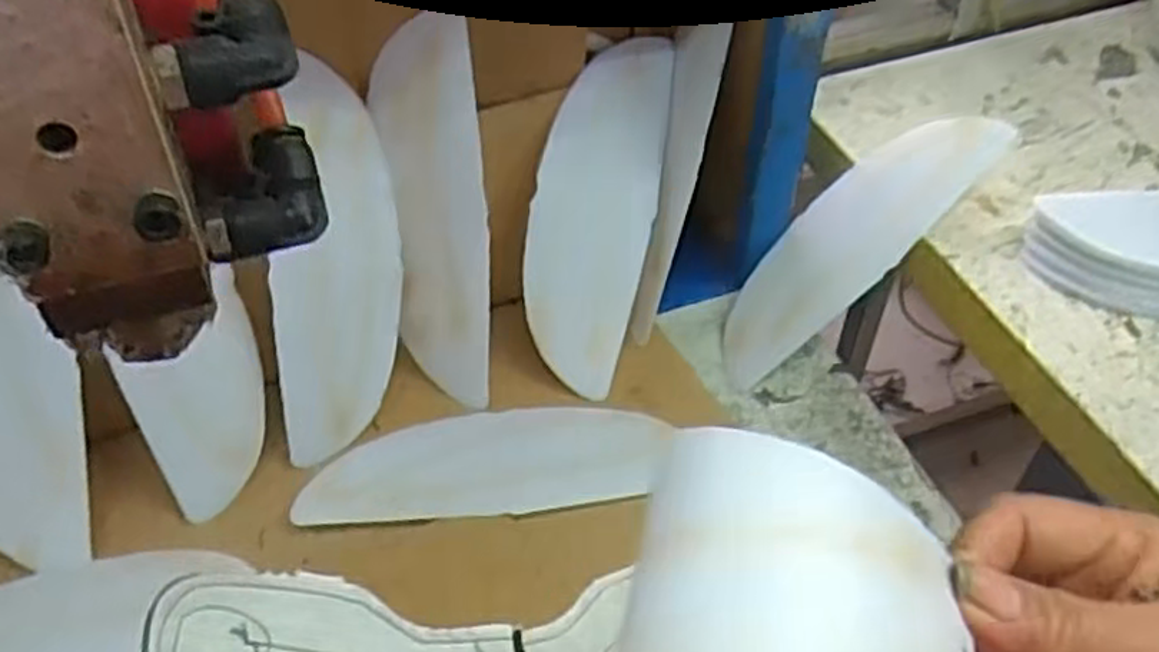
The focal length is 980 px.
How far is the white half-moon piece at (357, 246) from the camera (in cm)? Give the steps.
Opposite edges: (312, 54), (312, 467)
Physical size ≈ 22.3 cm
Size in pixels = 467 - 54 = 413 px
Distance from the camera = focal length × physical size / size in pixels = 980 × 22.3 / 413 = 52.9 cm
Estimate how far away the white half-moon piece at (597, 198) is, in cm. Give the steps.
Opposite edges: (648, 38), (570, 390)
Physical size ≈ 21.4 cm
Size in pixels = √((648 - 570)² + (390 - 38)²) = 361 px
Distance from the camera = focal length × physical size / size in pixels = 980 × 21.4 / 361 = 58.1 cm
